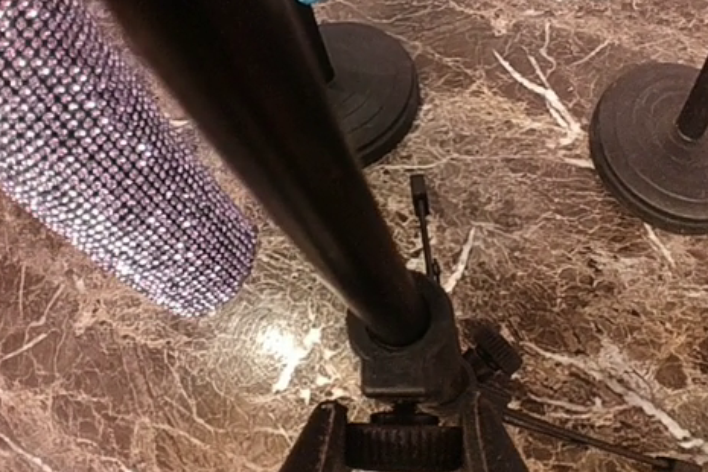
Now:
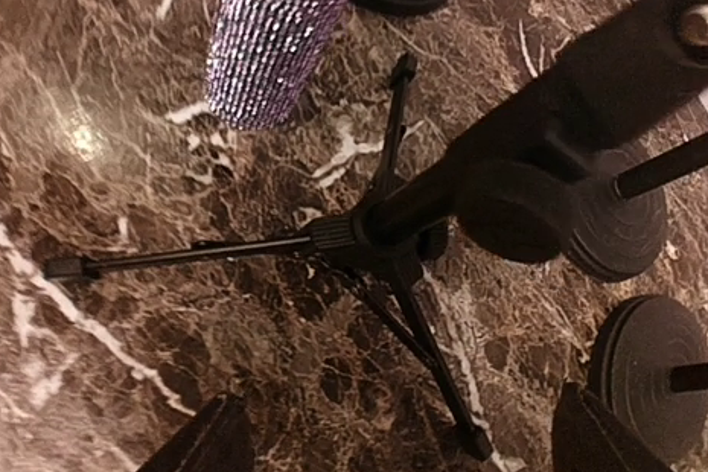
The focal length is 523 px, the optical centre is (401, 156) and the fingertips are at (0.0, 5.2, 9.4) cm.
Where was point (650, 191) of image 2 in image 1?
out of view
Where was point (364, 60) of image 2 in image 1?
[389, 217]
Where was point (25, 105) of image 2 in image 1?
[171, 451]
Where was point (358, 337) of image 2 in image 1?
[537, 452]
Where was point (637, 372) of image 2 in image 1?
out of view
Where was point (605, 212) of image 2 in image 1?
[686, 171]
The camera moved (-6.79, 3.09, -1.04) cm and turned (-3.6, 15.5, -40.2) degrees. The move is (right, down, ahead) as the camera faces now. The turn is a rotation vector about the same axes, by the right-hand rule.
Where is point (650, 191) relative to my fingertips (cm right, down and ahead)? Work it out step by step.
Same point in image 1: out of view, so can't triangulate
Depth by eye ≈ 28.4 cm
Right of the camera ≈ 14.7 cm
Down from the camera ≈ 2.0 cm
From the fingertips = (right, down, depth) - fingertips = (14.7, 2.0, 28.4) - (0.0, 5.2, 9.4) = (14.7, -3.2, 19.0) cm
Between the fingers? no
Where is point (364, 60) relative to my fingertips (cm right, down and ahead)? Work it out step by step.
Same point in image 1: (389, 217)
Lens distortion: small
With the camera's turn undone = (389, 217) rotated by (3.6, -15.5, 40.2) degrees = (227, 116)
Shift in x = 227 - 364 = -137 px
Pixels from centre = 227 - 401 = -174 px
Depth = (focal length · move right - pixels from centre · move ahead) / shift = (523 · (-6.79) - (-174) · (-1.04)) / (-137) = (-3551.17 - 180.96) / (-137) = -3732.13 / (-137) = 27.2 cm
Right of the camera = (x - centre x) · depth / focal length = (364 - 401) · 27.2 / 523 = -1.9 cm
Down from the camera = (y - centre y) · depth / focal length = (60 - 156) · 27.2 / 523 = -5.0 cm
From the fingertips = (right, down, depth) - fingertips = (-1.9, -5.0, 27.2) - (0.0, 5.2, 9.4) = (-1.9, -10.2, 17.8) cm
Between the fingers? no
